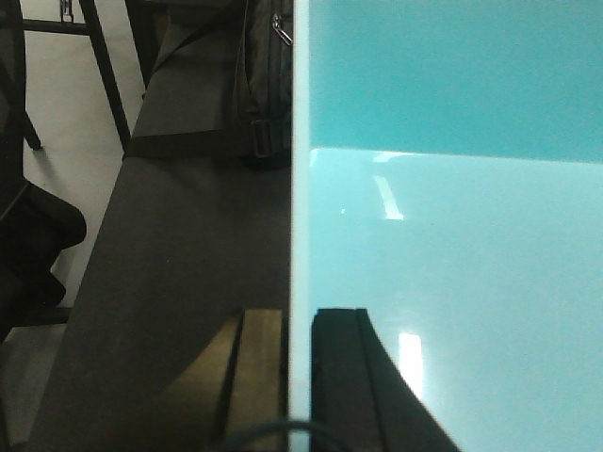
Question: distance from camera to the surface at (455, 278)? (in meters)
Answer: 0.206 m, roughly.

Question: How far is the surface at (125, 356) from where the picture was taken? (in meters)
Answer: I'd say 0.459 m.

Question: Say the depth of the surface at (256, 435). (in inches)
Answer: Around 2.8 in.

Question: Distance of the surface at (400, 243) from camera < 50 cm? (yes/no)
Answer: Yes

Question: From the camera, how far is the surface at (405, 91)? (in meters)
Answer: Roughly 0.218 m.

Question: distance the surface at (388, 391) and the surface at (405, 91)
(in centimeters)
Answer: Just about 17.0 cm.

